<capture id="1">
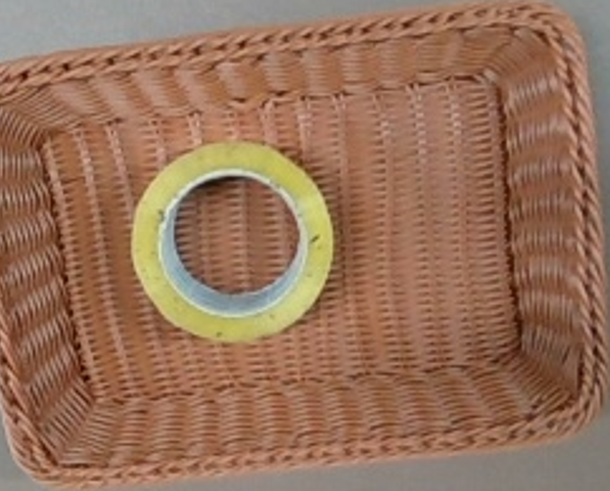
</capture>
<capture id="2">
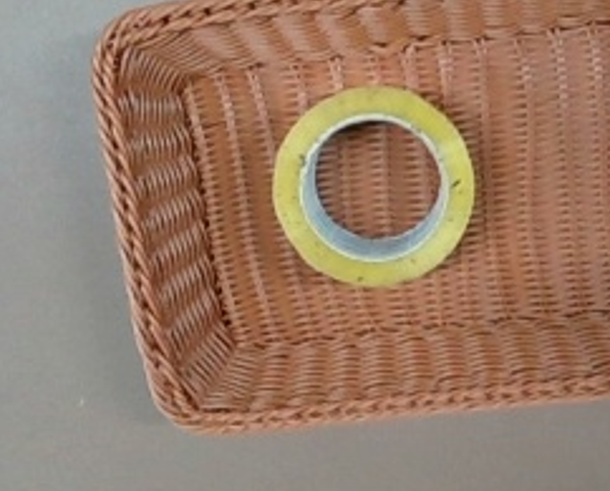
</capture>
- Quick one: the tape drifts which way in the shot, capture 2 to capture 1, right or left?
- left
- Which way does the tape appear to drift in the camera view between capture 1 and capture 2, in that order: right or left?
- right
